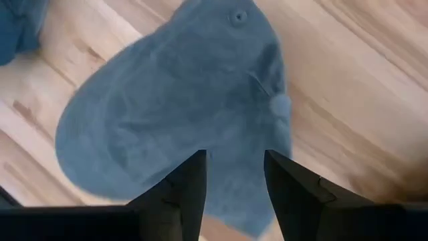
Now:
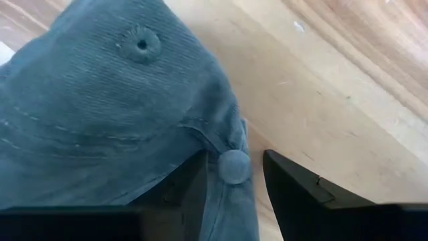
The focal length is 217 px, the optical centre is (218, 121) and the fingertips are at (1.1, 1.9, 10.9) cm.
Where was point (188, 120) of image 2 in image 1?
[252, 70]
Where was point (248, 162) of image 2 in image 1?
[290, 105]
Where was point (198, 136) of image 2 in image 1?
[256, 85]
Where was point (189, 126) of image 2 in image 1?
[252, 75]
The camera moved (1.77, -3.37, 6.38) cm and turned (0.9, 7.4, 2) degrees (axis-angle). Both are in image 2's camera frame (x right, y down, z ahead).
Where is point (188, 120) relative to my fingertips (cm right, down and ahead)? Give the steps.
Match in image 1: (252, 70)
Lens distortion: small
With the camera's turn undone = (252, 70) rotated by (-0.9, -7.4, -2) degrees = (222, 73)
Shift in y = 73 - 120 = -47 px
Pixels from centre = 73 - 121 = -48 px
Depth = (focal length · move down - pixels from centre · move ahead) / shift = (217 · (-3.37) - (-48) · 6.38) / (-47) = (-731.29 - (-306.24)) / (-47) = -425.05 / (-47) = 9.0 cm
Right of the camera = (x - centre x) · depth / focal length = (188 - 218) · 9.0 / 217 = -1.2 cm
Down from the camera = (y - centre y) · depth / focal length = (120 - 121) · 9.0 / 217 = 0.0 cm
Offset = (right, down, depth) - fingertips = (-1.2, 0.0, 9.0) - (1.1, 1.9, 10.9) = (-2.3, -1.9, -1.9) cm
Would the fingertips close on that exact spot? no
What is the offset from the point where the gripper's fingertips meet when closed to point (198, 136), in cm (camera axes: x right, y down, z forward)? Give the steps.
Match in image 1: (256, 85)
Lens distortion: small
With the camera's turn undone = (256, 85) rotated by (-0.9, -7.4, -2) degrees = (226, 88)
Shift in y = 88 - 136 = -48 px
Pixels from centre = 88 - 121 = -33 px
Depth = (focal length · move down - pixels from centre · move ahead) / shift = (217 · (-3.37) - (-33) · 6.38) / (-48) = (-731.29 - (-210.54)) / (-48) = -520.75 / (-48) = 10.8 cm
Right of the camera = (x - centre x) · depth / focal length = (198 - 218) · 10.8 / 217 = -1.0 cm
Down from the camera = (y - centre y) · depth / focal length = (136 - 121) · 10.8 / 217 = 0.7 cm
Offset = (right, down, depth) - fingertips = (-1.0, 0.7, 10.8) - (1.1, 1.9, 10.9) = (-2.1, -1.2, -0.1) cm
Would the fingertips close on that exact spot? maybe
